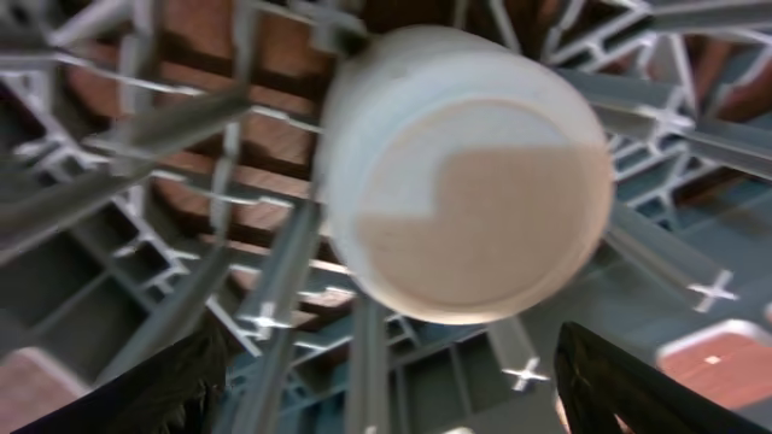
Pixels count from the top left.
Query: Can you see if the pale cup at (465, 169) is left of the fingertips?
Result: No.
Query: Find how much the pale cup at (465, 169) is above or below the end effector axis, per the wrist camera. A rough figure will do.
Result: Up 2 in.
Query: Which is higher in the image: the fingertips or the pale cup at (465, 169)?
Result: The pale cup at (465, 169).
